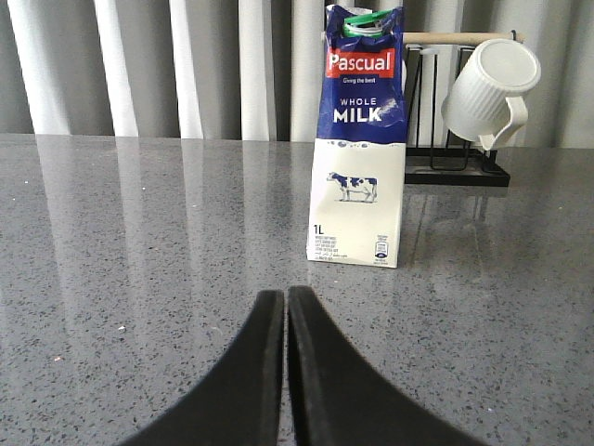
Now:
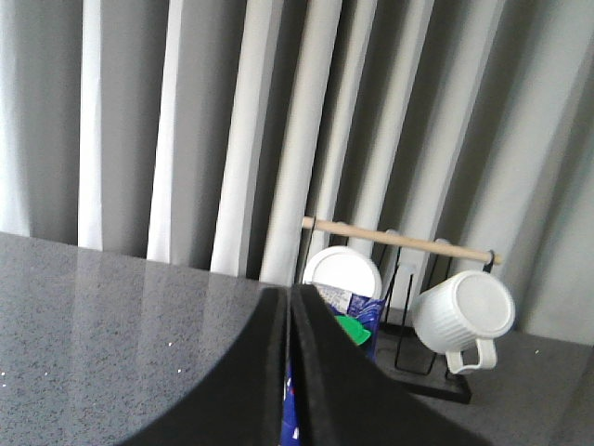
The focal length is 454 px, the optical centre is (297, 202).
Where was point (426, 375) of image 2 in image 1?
[462, 170]
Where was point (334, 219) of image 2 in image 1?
hidden
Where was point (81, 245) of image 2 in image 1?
[118, 134]
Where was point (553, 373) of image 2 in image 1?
[593, 167]
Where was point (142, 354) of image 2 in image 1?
[191, 183]
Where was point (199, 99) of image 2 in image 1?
out of view
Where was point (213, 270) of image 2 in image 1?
[246, 138]
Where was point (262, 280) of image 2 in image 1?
[293, 140]
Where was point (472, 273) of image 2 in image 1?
[495, 41]
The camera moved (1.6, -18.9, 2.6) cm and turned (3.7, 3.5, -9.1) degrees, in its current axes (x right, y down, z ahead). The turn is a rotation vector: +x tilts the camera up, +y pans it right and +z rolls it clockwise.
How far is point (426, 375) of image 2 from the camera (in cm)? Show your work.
In image 1: (462, 170)
Lens distortion: small
Corrected for the turn = (462, 170) rotated by (-3.7, -3.5, 9.1) degrees = (432, 223)
Disparity in y = 223 − 375 = -152 px
Pixels from centre = 223 − 202 = 21 px
Depth = (focal length × move down − pixels from centre × move ahead) / disparity = (454 × (-18.9) − 21 × 2.6) / (-152) = (-8580.6 − 54.6) / (-152) = -8635.2 / (-152) = 56.8 cm
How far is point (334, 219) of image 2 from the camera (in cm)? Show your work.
In image 1: hidden, so can't triangulate
Depth ≈ 71.0 cm
